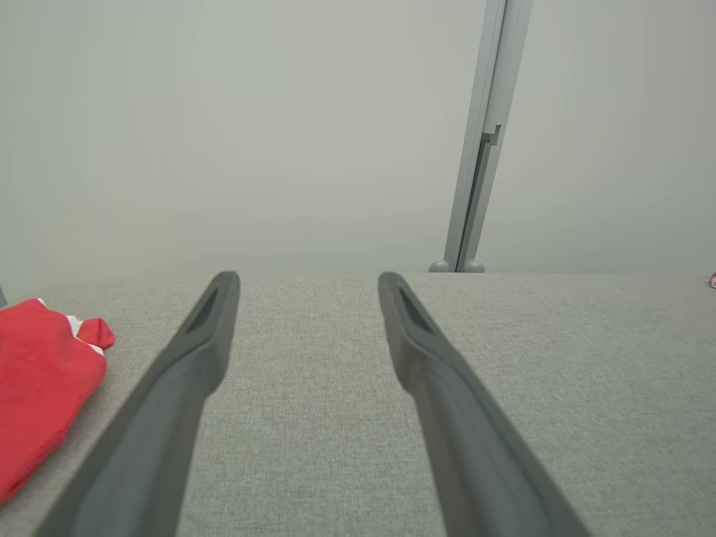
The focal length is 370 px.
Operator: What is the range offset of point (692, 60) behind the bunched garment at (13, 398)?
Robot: About 42.1 centimeters.
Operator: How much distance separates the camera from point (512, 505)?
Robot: About 5.4 centimeters.
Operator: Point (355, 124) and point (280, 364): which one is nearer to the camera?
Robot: Point (280, 364).
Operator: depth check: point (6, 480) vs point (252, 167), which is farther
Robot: Point (252, 167).
